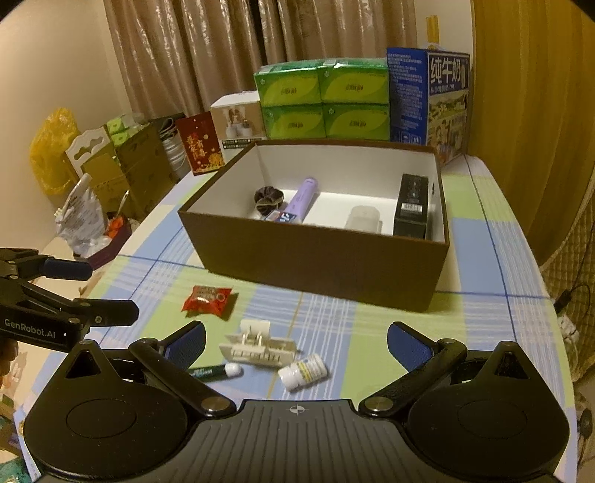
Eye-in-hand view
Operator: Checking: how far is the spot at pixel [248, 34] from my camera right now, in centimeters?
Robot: around 107.9 centimeters
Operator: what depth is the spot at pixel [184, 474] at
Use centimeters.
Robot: around 3.4 centimeters
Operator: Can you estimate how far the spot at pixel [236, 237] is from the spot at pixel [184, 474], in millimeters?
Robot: around 318 millimeters
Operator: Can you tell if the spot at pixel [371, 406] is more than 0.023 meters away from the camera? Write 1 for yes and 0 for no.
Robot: 1
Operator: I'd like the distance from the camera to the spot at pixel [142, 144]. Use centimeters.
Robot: around 112.4 centimeters
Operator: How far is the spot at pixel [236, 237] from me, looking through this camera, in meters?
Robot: around 0.342 meters
